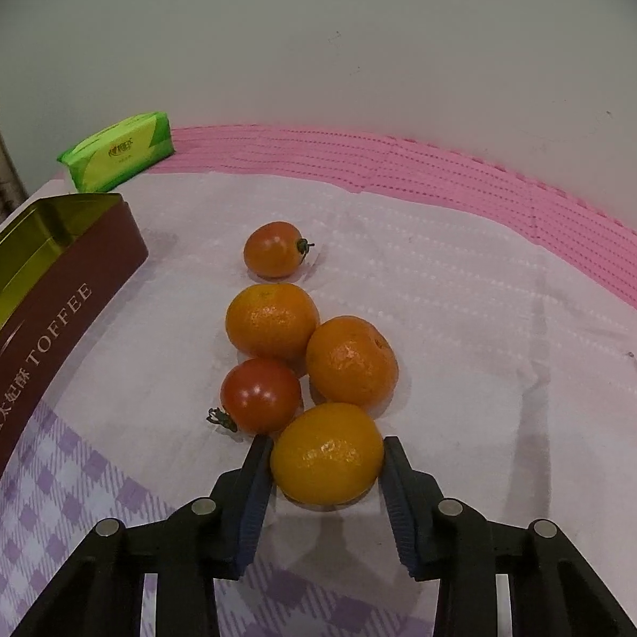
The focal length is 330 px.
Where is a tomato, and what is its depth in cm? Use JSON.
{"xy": [259, 393], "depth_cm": 11.9}
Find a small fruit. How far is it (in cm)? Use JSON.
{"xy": [328, 456], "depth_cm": 10.1}
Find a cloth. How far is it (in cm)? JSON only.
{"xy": [542, 396], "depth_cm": 13.8}
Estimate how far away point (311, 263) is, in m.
0.192
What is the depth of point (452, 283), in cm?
18.0
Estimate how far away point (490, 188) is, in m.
0.250
